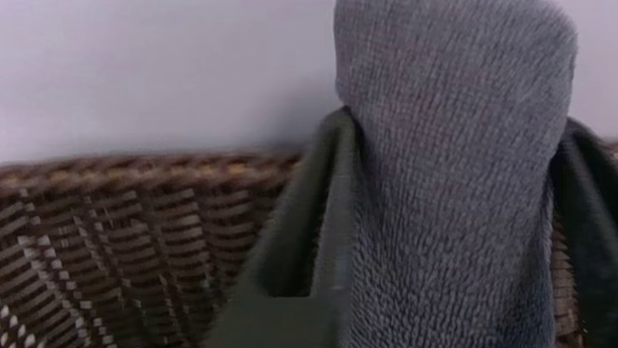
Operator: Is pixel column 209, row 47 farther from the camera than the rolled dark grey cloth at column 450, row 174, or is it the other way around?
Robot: pixel column 209, row 47
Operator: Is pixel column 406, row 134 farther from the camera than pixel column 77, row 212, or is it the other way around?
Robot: pixel column 77, row 212
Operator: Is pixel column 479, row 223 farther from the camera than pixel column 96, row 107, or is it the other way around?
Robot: pixel column 96, row 107
